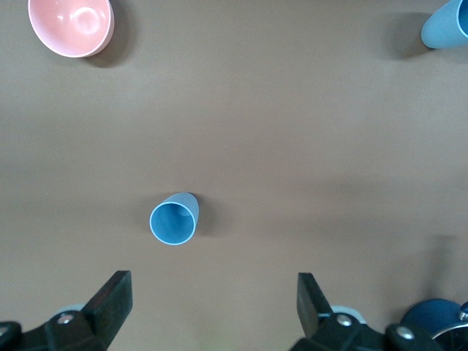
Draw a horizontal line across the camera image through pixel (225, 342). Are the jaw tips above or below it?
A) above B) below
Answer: A
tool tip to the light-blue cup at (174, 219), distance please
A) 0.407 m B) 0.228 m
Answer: A
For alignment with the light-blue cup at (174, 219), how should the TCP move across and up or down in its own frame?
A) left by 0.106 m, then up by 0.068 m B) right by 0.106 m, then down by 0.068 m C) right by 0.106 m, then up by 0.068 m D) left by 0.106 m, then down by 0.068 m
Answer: D
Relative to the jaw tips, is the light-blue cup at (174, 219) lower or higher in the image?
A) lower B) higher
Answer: B
